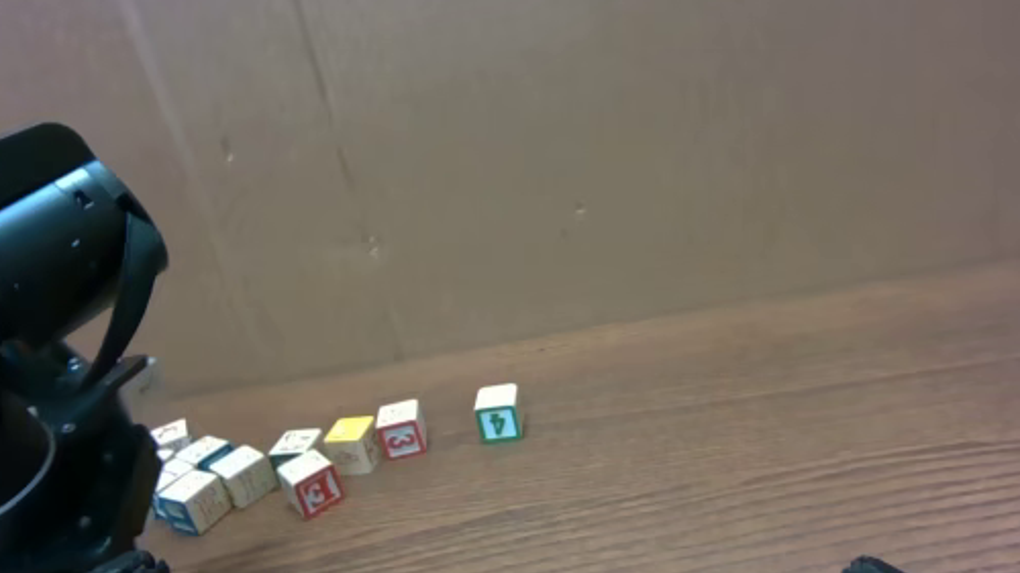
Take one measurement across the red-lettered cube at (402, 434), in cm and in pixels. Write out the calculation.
Physical span: about 3.7 cm
Endpoints: (395, 405), (407, 454)
Span in the image = sqrt((407 - 395)^2 + (454 - 405)^2) = 50 px
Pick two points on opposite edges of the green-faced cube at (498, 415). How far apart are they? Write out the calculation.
Physical span: about 4.1 cm
Endpoints: (494, 385), (502, 442)
Span in the image = sqrt((502 - 494)^2 + (442 - 385)^2) = 58 px
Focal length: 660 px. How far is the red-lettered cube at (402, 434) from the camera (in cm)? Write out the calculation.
Depth = focal length * physical span / span in the image = 660 * 3.7 / 50 = 48.8 cm
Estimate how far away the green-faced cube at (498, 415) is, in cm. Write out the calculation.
Depth = focal length * physical span / span in the image = 660 * 4.1 / 58 = 46.7 cm
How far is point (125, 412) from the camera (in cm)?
30.7
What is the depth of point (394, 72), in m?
0.54
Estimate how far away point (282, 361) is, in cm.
66.0
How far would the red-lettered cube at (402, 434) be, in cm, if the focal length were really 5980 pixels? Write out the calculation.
Depth = focal length * physical span / span in the image = 5980 * 3.7 / 50 = 442.5 cm
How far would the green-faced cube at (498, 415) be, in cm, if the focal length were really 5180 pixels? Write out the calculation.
Depth = focal length * physical span / span in the image = 5180 * 4.1 / 58 = 366.2 cm
